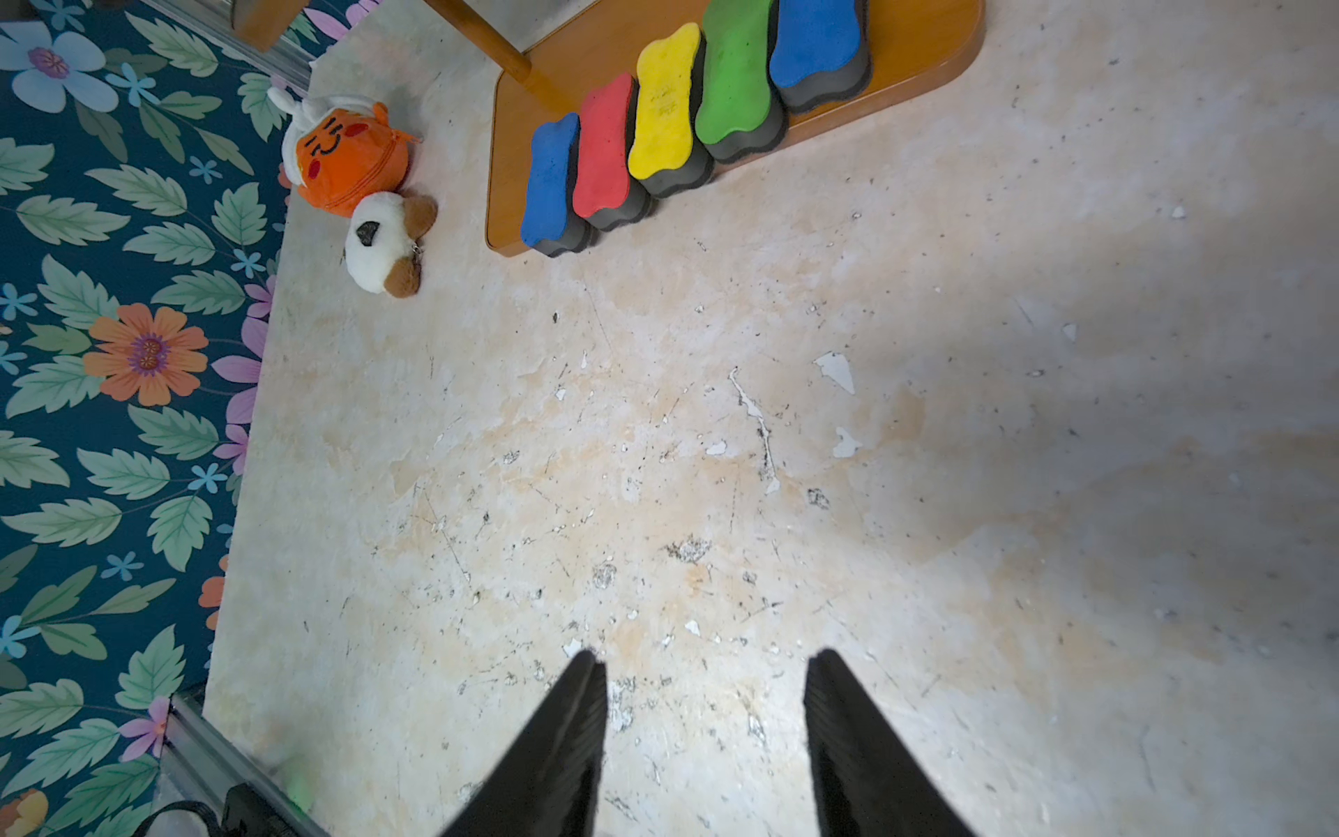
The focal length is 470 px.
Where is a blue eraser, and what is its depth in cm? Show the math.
Pixel: (555, 231)
Edges: (544, 124), (558, 254)
Apparent span = √((558 - 544)² + (254 - 124)²) = 131 px
Real span ≈ 7.4 cm
Distance = focal length × real span / apparent span = 470 × 7.4 / 131 = 26.5 cm
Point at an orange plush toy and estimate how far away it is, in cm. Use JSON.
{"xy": [346, 155], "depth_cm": 37.1}
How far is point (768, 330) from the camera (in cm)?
21.3
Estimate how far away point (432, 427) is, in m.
0.343
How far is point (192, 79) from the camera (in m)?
0.564
